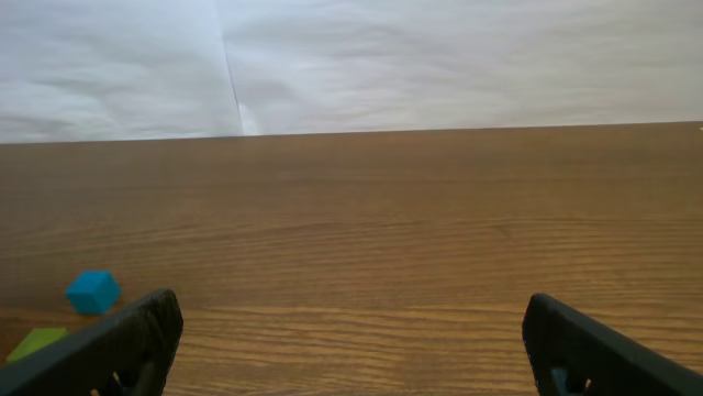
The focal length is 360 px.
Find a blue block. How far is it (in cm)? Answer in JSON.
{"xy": [93, 290], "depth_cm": 31.0}
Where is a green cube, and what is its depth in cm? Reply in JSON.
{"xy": [40, 337], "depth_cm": 26.7}
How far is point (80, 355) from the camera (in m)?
0.067
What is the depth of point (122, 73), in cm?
59.1
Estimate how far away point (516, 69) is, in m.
0.554
